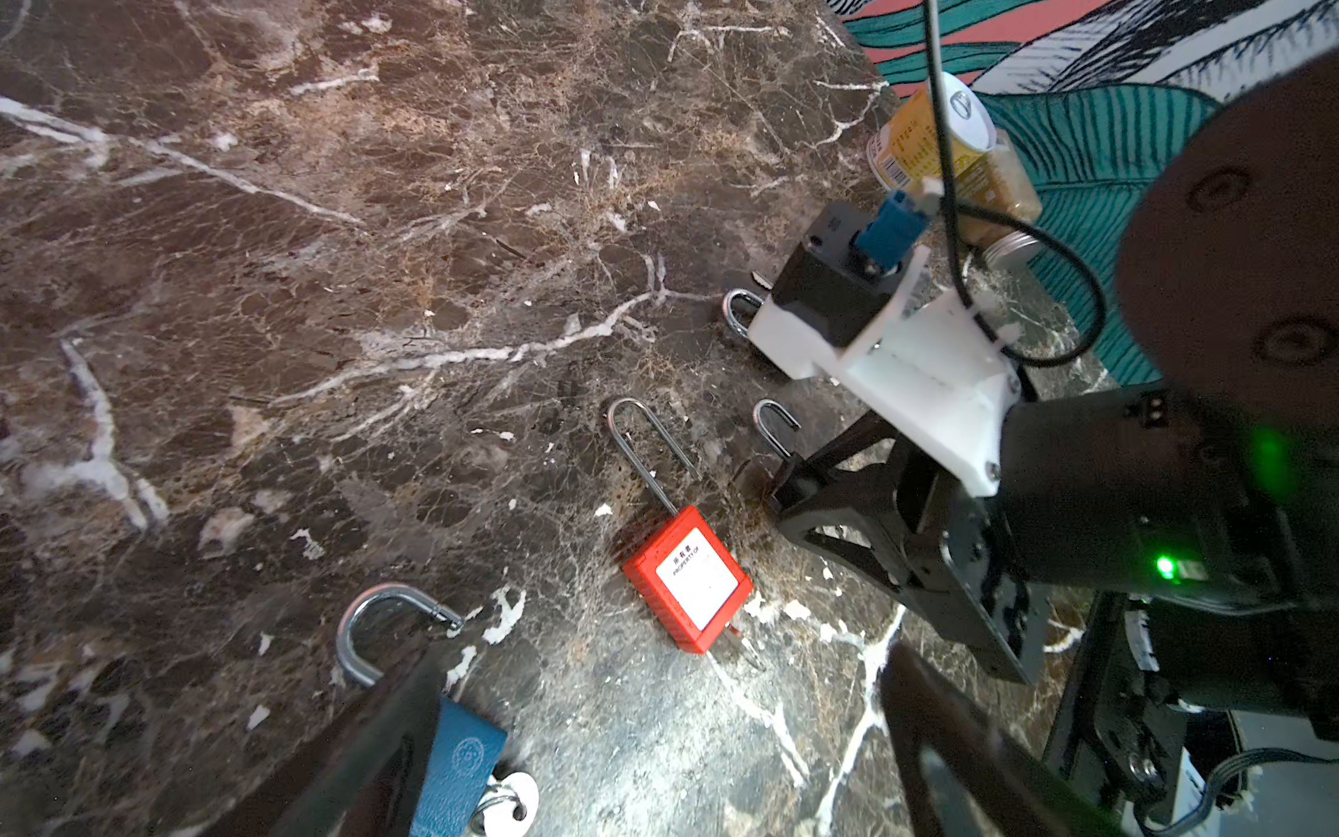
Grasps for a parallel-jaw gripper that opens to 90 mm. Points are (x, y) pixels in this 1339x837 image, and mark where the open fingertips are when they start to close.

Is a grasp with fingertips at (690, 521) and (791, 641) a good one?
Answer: No

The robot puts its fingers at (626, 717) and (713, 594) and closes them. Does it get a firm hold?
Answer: No

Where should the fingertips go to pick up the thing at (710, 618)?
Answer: [[633, 630], [720, 531]]

